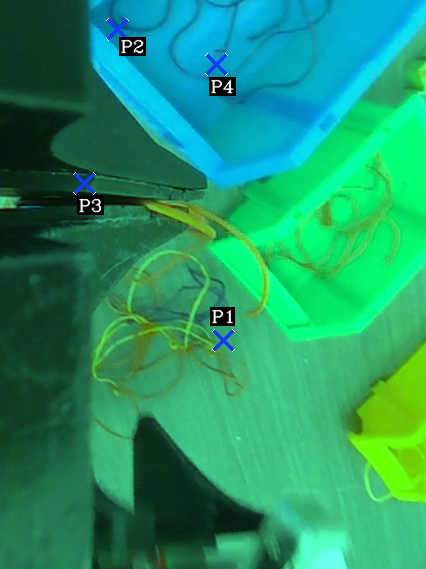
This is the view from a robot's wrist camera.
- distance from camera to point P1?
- roughly 20.4 in
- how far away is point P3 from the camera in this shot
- roughly 3.2 in
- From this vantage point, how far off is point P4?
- roughly 16.5 in
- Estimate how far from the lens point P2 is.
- roughly 15.1 in
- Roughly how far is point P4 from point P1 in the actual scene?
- roughly 8.9 in
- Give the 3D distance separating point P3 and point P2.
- roughly 13.5 in
